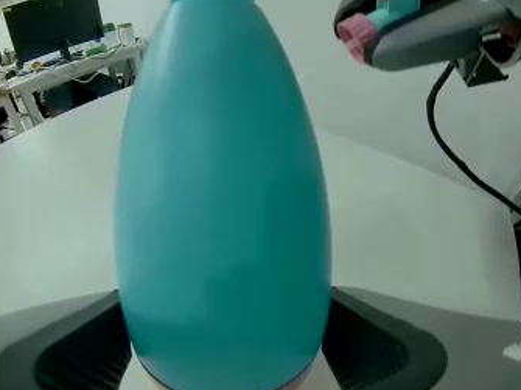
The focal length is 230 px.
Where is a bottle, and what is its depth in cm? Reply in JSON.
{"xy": [223, 258], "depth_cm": 5.2}
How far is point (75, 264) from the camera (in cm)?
18.6
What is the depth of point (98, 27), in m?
1.301
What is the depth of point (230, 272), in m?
0.052
